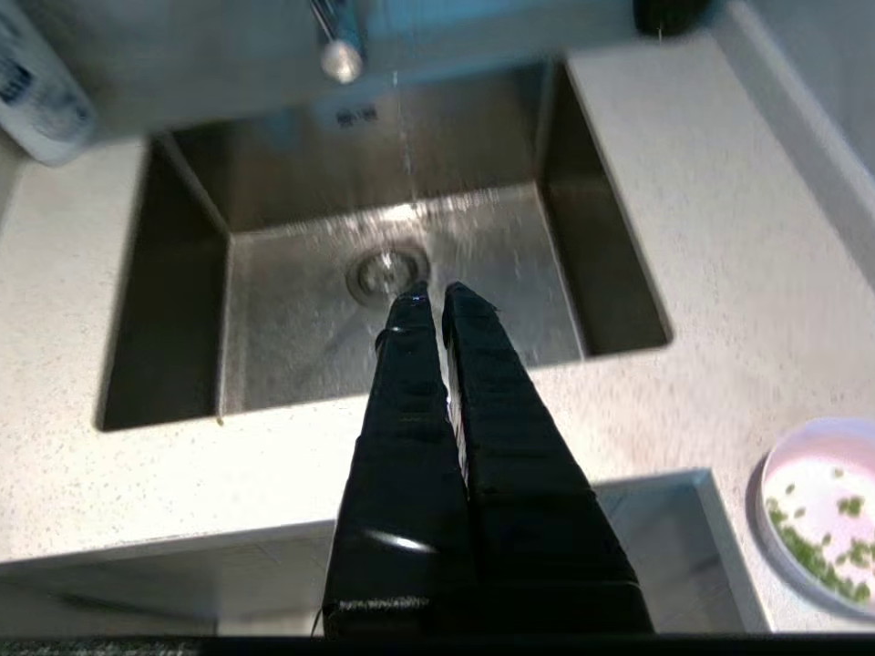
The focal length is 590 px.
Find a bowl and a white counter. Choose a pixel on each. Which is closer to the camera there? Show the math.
Bowl: at (861, 518), depth ≈ 37.9 cm
White counter: at (763, 272), depth ≈ 48.0 cm
Comparison: 37.9 < 48.0
Closer: bowl
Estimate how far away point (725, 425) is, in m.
0.426
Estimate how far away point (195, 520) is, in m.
0.447
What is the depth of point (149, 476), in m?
0.472
